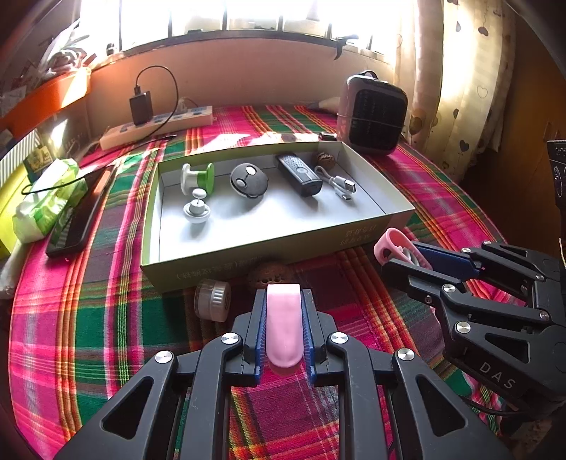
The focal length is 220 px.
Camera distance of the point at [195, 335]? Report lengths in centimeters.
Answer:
13.2cm
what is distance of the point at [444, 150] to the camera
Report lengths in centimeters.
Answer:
66.9cm
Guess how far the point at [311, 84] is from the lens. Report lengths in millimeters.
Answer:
487mm
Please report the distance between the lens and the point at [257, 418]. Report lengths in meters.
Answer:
0.100m
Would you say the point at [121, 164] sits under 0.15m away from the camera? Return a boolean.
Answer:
false
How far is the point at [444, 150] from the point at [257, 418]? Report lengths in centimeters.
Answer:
101.5cm
